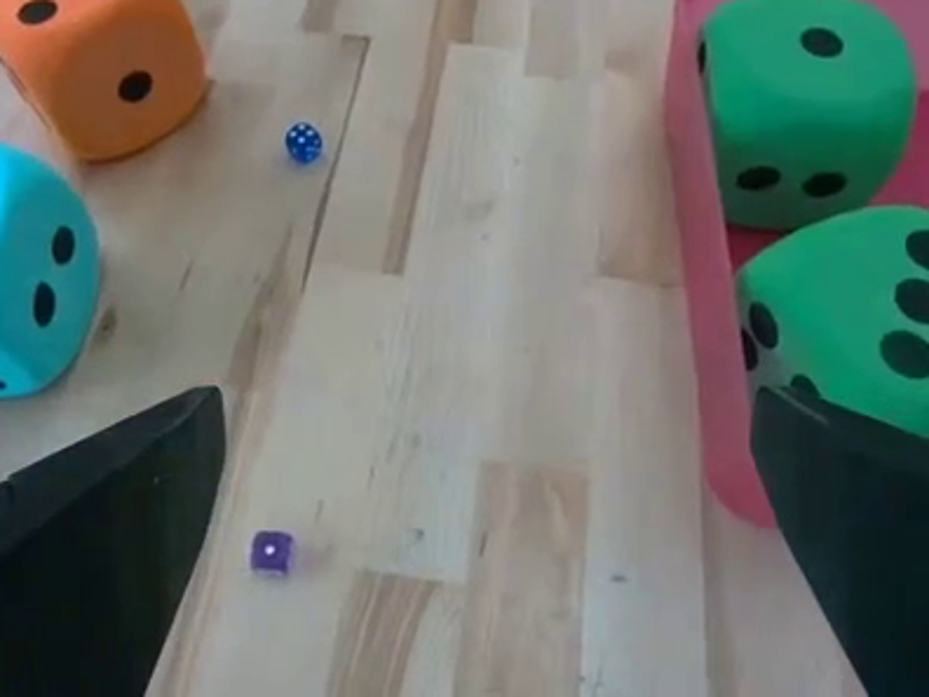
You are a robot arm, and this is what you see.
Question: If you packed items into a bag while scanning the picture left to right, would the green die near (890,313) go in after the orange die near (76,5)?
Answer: Yes

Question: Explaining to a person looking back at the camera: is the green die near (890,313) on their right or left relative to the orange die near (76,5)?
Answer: Left

